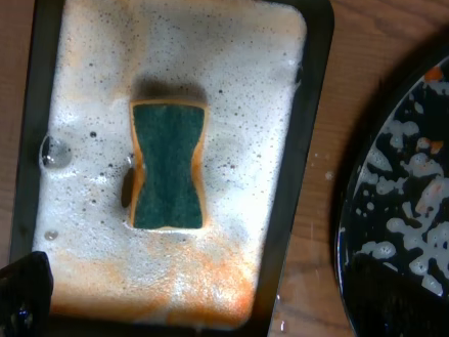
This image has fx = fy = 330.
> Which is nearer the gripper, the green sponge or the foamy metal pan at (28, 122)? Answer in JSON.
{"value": "green sponge"}
